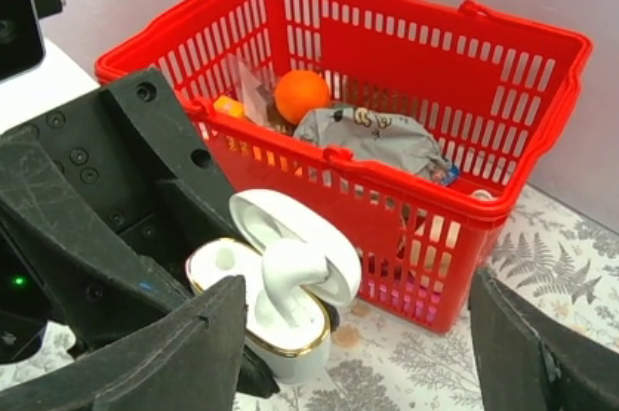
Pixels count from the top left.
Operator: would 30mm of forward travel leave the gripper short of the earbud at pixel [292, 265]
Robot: No
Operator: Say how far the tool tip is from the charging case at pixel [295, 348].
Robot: Approx. 34mm
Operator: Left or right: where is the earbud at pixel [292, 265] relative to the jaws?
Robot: Left
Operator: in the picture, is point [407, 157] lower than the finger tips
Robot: No
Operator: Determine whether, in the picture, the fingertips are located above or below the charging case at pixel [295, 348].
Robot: Above
